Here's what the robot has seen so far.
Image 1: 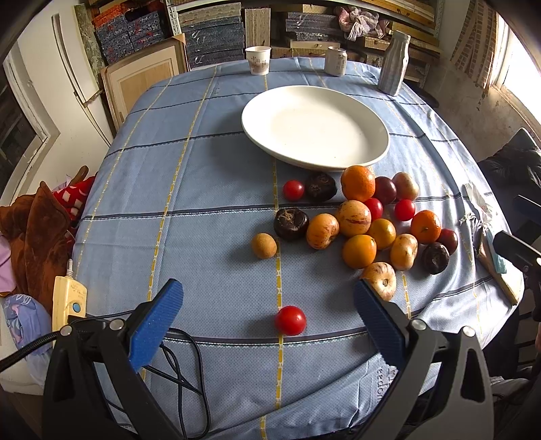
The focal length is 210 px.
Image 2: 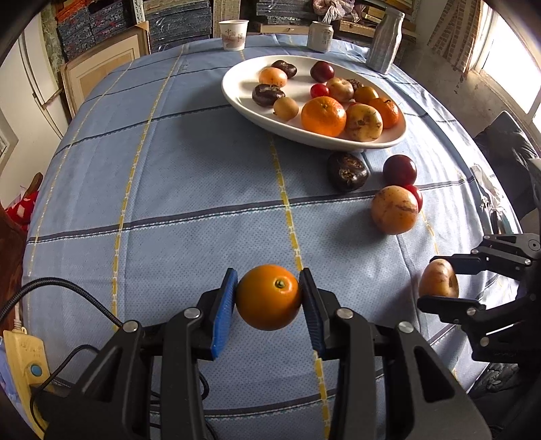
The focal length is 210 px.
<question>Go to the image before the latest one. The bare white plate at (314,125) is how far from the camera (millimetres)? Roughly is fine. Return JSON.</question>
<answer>{"value_mm": 340}</answer>
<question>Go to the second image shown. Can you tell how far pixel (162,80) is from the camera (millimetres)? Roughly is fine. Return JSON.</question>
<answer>{"value_mm": 296}</answer>
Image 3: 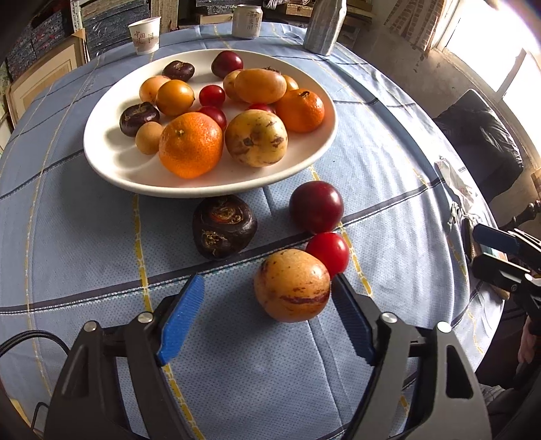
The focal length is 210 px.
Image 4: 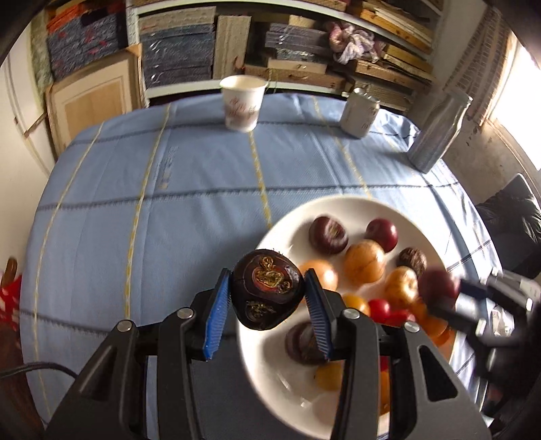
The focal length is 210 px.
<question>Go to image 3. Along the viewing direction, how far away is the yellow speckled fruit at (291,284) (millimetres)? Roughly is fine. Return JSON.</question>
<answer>{"value_mm": 101}</answer>
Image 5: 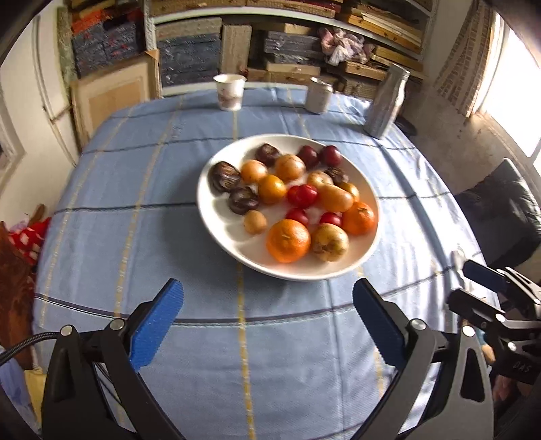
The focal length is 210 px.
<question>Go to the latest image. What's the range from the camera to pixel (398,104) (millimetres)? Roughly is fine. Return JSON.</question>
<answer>{"value_mm": 372}</answer>
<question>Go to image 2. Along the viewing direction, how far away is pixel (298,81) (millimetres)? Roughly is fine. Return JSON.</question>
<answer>{"value_mm": 278}</answer>
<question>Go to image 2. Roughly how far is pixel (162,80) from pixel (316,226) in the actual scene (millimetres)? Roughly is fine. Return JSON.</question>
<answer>{"value_mm": 394}</answer>
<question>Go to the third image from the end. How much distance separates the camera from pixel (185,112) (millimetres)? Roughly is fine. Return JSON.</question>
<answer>{"value_mm": 174}</answer>
